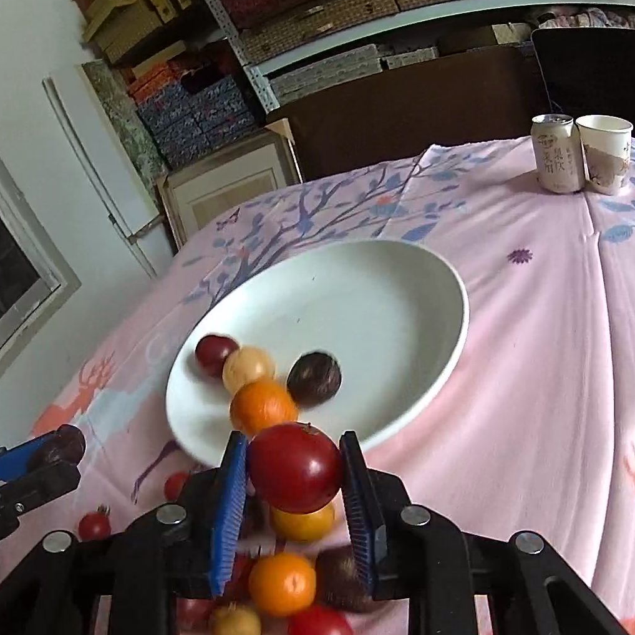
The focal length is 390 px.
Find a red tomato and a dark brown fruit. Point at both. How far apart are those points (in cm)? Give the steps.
Red tomato: pixel (293, 465), depth: about 11.0 cm
Dark brown fruit: pixel (314, 378), depth: about 26.4 cm
Gap across the image: about 1.9 cm
Depth gap = 26.4 - 11.0 = 15.4 cm
Total distance = sqrt(gap across the image^2 + depth gap^2) = sqrt(1.9^2 + 15.4^2) = 15.5 cm
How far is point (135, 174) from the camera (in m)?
1.458
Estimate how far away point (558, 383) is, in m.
0.204
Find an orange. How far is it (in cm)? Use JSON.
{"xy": [283, 581], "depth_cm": 16.2}
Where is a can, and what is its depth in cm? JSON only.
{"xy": [553, 133], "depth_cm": 31.1}
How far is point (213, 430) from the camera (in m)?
0.293
